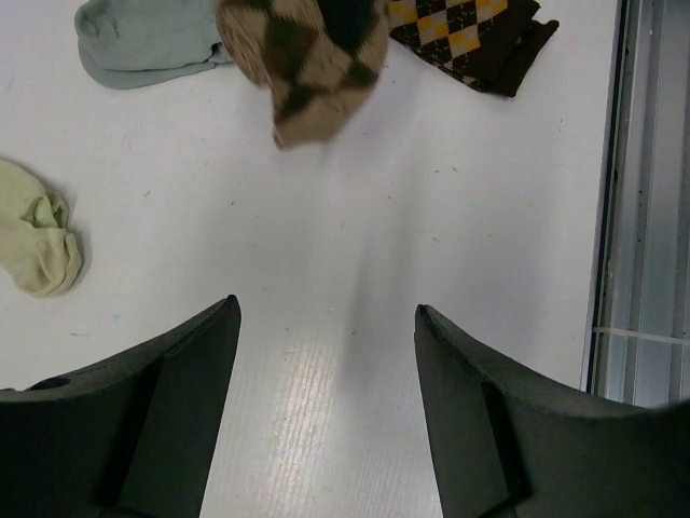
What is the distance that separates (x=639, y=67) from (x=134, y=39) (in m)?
0.423

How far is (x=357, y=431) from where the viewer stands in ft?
0.989

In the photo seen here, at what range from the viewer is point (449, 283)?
0.314 meters

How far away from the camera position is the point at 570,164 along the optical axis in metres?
0.323

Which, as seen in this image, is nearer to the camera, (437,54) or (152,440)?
(152,440)

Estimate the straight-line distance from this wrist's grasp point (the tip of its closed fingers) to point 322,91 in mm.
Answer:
122

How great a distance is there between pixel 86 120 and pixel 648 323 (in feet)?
1.570

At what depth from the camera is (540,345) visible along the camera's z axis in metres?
0.301

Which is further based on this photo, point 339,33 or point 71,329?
point 71,329

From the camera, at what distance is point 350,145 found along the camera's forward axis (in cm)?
34.2

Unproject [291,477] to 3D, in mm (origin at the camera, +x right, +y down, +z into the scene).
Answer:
(-37, 154, 299)

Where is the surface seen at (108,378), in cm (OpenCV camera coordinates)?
(-4.4, 2.2, 7.9)

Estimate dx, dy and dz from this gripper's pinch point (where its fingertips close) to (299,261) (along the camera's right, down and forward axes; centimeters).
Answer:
(-2.8, -1.8, 17.8)

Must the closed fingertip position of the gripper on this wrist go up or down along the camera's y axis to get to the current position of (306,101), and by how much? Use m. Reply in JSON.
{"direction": "up", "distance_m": 0.098}

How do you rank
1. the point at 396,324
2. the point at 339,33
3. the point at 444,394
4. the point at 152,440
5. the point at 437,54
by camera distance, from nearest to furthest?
1. the point at 152,440
2. the point at 444,394
3. the point at 339,33
4. the point at 396,324
5. the point at 437,54

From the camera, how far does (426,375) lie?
0.427 ft

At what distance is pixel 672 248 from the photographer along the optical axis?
0.303m

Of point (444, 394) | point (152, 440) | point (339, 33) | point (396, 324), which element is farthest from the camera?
point (396, 324)

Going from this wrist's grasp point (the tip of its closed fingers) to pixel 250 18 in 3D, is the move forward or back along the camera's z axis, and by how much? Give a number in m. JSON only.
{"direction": "forward", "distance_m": 0.037}

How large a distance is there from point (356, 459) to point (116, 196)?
283 mm

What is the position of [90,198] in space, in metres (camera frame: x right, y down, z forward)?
(-0.214, -0.054, 0.354)

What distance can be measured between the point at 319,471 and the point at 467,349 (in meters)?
0.240

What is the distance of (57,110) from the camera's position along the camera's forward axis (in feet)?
1.223

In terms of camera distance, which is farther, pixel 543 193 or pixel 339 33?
pixel 543 193

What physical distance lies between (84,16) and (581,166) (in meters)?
0.430

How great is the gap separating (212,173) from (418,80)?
0.186m

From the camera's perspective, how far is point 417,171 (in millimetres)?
332
